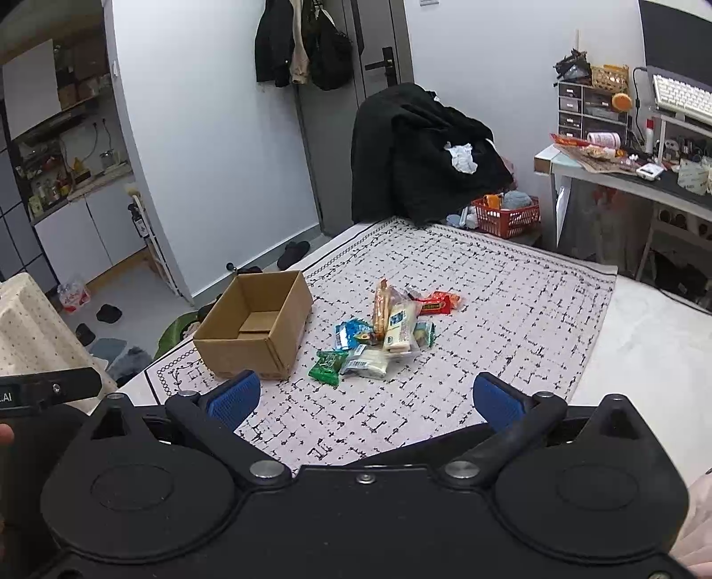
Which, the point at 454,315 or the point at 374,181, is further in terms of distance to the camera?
the point at 374,181

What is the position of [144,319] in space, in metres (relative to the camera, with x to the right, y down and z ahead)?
(-1.234, 0.145, 1.557)

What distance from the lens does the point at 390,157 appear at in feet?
2.697

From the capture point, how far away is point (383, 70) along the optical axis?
1189 millimetres

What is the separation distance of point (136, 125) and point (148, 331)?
1023mm

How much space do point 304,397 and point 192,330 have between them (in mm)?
1183

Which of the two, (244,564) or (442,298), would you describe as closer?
(244,564)

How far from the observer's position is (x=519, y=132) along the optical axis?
97.7 centimetres

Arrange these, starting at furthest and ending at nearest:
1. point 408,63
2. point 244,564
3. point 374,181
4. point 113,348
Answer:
point 113,348 → point 408,63 → point 374,181 → point 244,564

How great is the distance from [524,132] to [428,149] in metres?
0.430

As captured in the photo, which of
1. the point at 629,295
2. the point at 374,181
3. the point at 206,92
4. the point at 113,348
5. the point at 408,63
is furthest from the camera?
the point at 113,348

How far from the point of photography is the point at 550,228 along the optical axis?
0.799 m

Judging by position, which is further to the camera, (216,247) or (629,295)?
(216,247)

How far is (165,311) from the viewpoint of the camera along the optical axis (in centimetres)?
158.7

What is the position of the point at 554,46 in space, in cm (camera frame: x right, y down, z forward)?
(59.7, -78.0, 70.0)

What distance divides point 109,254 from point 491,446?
9.294 feet

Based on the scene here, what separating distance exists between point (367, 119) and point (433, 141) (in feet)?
0.643

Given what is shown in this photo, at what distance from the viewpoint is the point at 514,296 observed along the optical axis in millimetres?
590

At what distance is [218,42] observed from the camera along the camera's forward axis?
3.760 feet

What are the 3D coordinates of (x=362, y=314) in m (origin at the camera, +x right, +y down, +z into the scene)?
(-0.006, 0.040, 0.641)

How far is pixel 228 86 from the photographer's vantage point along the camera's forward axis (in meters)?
1.296

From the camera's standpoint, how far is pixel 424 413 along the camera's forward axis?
424mm

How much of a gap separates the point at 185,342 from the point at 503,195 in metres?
0.909
